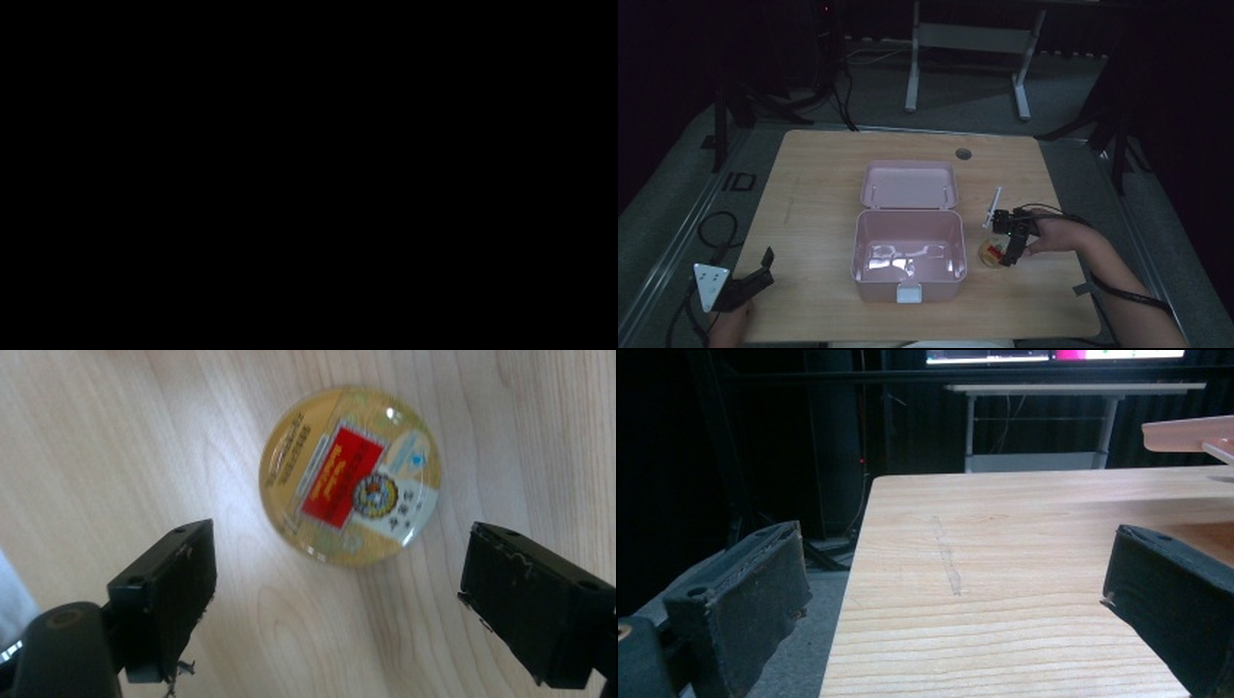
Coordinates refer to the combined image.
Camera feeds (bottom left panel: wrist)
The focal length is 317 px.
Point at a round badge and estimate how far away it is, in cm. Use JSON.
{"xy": [351, 475], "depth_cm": 11.9}
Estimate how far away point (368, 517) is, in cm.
12.4
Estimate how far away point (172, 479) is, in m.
0.148
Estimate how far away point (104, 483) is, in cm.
15.1
